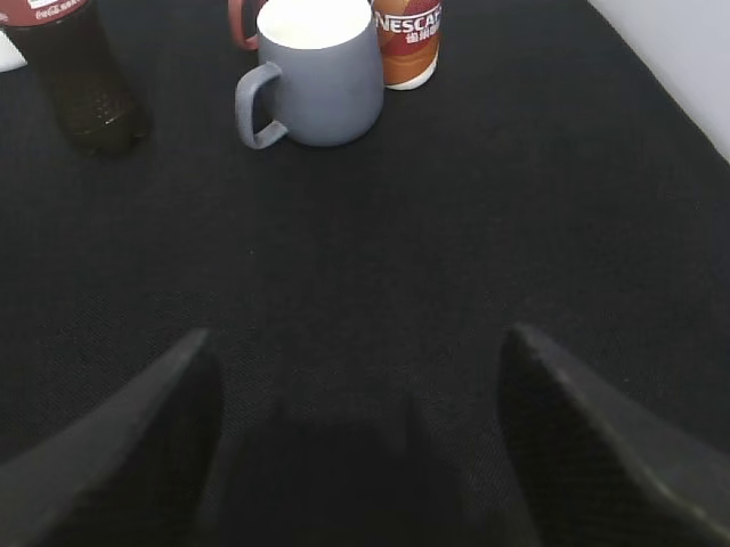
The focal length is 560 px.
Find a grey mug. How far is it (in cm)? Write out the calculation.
Pixel: (314, 74)
Edges: (245, 74), (382, 74)
Apparent size = 382 − 245 = 137 px
Actual size ≈ 7.7 cm
Distance from the camera = focal length × actual size / apparent size = 560 × 7.7 / 137 = 31.5 cm
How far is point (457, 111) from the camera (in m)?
0.340
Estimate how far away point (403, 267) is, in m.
0.275
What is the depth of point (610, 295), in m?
0.259
